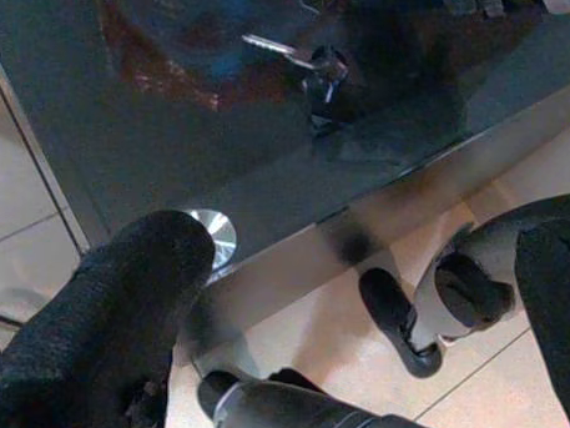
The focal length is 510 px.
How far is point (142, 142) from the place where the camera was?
0.24 meters

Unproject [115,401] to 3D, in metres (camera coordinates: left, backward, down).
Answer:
(0.022, -0.068, 0.024)

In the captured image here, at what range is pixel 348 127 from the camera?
0.26m

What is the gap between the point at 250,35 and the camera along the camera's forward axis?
0.27 meters

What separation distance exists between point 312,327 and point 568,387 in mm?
698

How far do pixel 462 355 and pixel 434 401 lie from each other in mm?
81

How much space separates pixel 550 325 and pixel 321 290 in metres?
0.71

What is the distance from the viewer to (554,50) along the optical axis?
0.933ft

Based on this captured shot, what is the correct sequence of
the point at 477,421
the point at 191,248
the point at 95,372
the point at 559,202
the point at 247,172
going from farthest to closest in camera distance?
the point at 477,421 > the point at 559,202 > the point at 247,172 > the point at 191,248 > the point at 95,372

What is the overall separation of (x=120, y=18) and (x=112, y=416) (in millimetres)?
237

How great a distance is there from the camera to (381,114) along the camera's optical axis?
0.26 metres

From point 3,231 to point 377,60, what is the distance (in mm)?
829

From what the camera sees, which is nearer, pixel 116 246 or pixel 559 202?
pixel 116 246

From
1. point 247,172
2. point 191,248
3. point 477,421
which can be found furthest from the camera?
point 477,421

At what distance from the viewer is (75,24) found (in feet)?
0.83

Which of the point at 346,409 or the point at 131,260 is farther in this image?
the point at 346,409

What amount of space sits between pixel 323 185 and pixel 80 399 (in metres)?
0.19

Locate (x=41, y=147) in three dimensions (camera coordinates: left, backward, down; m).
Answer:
(0.109, -0.232, -0.030)

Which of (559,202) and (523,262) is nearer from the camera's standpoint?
(523,262)

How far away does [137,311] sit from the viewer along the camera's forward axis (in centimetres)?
7.4

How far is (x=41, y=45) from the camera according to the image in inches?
9.70

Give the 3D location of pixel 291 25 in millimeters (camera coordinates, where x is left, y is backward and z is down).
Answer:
(-3, -269, -101)

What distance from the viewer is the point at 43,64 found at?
24.3 centimetres
